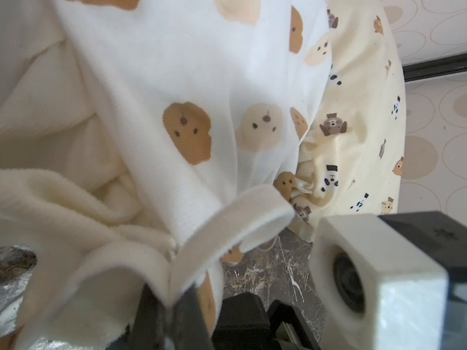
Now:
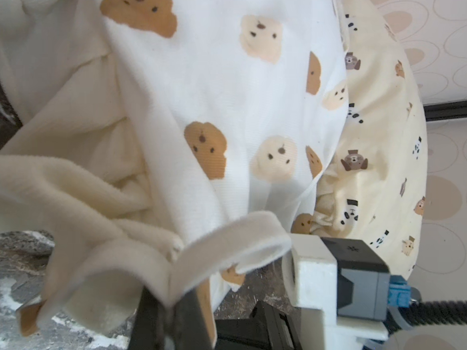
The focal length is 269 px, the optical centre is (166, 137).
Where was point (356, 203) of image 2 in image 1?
[335, 169]
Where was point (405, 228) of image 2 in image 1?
[384, 189]
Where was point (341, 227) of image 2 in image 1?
[321, 194]
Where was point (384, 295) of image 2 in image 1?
moved
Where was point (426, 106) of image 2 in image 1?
[404, 66]
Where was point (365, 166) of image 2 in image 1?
[344, 130]
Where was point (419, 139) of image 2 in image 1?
[398, 98]
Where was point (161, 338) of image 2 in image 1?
on the gripper
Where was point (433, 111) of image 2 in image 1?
[410, 71]
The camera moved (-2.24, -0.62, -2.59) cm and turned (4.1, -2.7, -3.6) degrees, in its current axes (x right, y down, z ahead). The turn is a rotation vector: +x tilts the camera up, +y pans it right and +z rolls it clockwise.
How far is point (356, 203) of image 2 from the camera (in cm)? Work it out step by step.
Match in image 1: (335, 169)
Lens distortion: small
Corrected for the turn = (335, 169) rotated by (-4.1, 2.7, 3.6) degrees = (352, 202)
Shift in x = 352 - 356 = -4 px, too small to triangulate
Estimated depth ≈ 32.1 cm
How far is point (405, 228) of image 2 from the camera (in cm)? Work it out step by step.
Match in image 1: (384, 189)
Lens distortion: small, but non-square pixels can throw off triangulation
Estimated depth ≈ 38.4 cm
